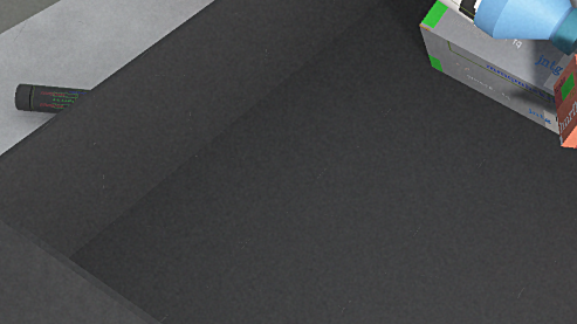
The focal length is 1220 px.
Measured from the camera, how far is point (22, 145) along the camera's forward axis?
0.681 m

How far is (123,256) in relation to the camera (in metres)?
0.779

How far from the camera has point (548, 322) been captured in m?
0.755

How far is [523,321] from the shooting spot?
2.476 feet

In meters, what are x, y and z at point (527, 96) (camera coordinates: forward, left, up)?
(0.843, -0.166, 0.046)

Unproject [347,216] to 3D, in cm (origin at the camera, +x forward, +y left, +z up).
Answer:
(80.8, -3.9, -3.6)

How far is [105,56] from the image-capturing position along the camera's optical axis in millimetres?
911

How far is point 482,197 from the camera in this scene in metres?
0.825

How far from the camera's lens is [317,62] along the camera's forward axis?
0.912 meters

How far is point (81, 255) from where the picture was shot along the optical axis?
778mm

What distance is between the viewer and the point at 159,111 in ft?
2.554

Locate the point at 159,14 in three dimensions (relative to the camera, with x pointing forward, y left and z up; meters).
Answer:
(0.947, 0.099, 0.114)
